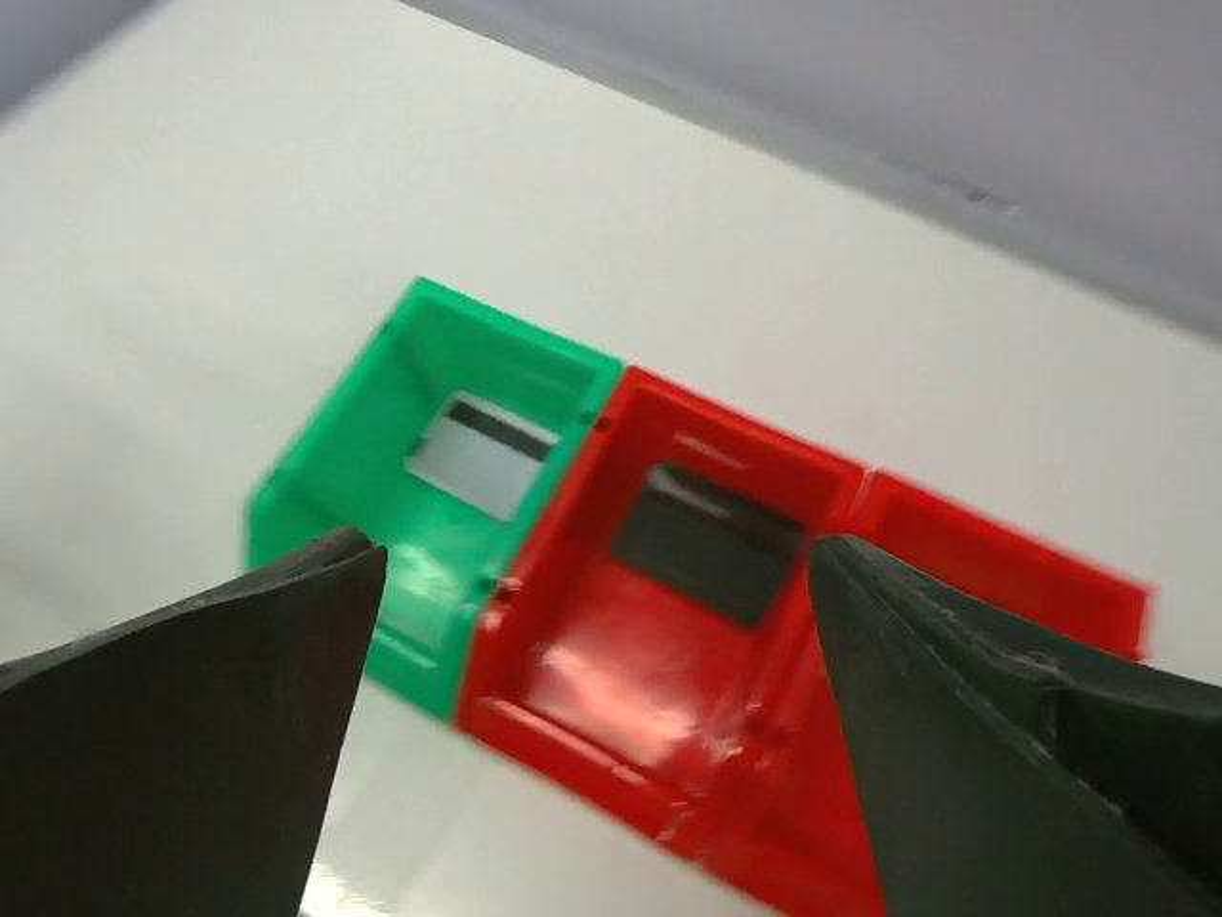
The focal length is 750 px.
Measured across, the rectangular red plastic bin located at [613, 682] comes to 11.9 centimetres.
The estimated length of the rectangular red plastic bin located at [613, 682] is 17.7 centimetres.
